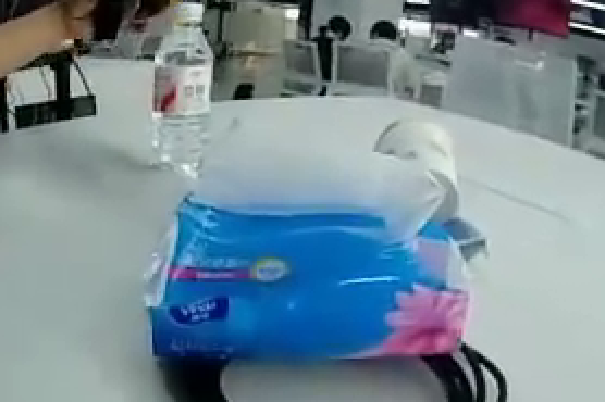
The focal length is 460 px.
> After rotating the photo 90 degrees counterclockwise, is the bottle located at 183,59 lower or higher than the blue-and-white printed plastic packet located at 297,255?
lower
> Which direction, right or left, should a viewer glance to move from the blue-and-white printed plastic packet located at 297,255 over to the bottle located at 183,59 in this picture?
left
